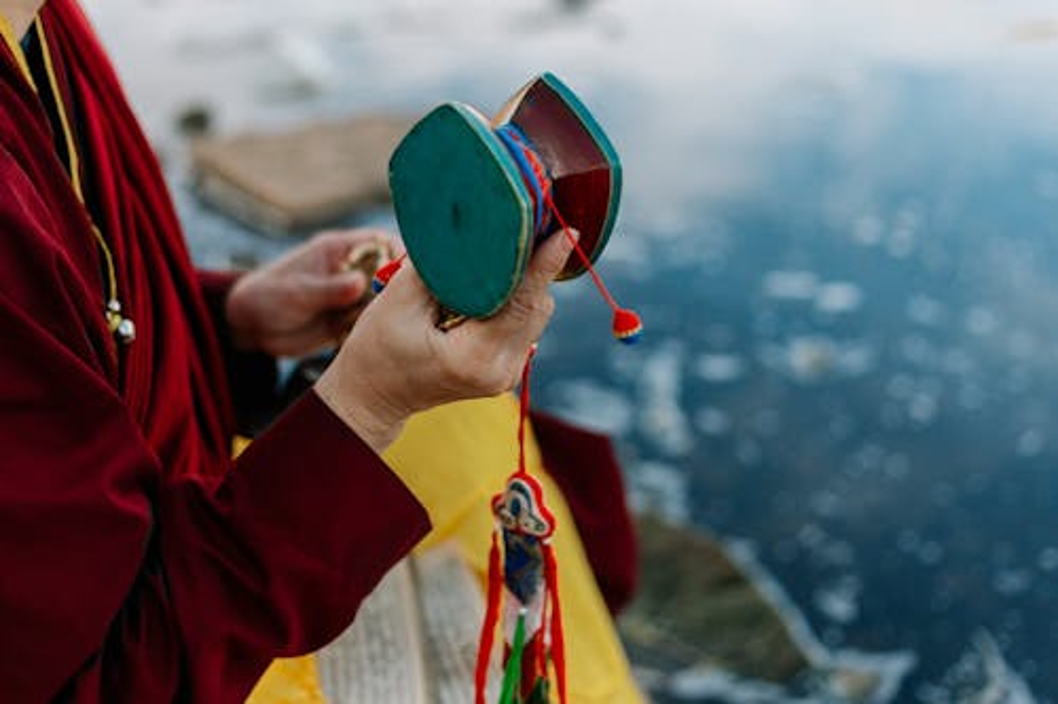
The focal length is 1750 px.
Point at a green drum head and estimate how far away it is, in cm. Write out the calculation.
Location: (462, 210)
Opposite edges: (436, 108), (485, 316)
Size in the image = sqrt((485 - 436)^2 + (316 - 108)^2) = 214 px
Physical size: about 12.5 cm
Depth = focal length * physical size / size in the image = 1750 * 12.5 / 214 = 102.2 cm
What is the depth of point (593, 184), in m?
1.086
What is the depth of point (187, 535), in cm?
108.4
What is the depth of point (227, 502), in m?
1.100
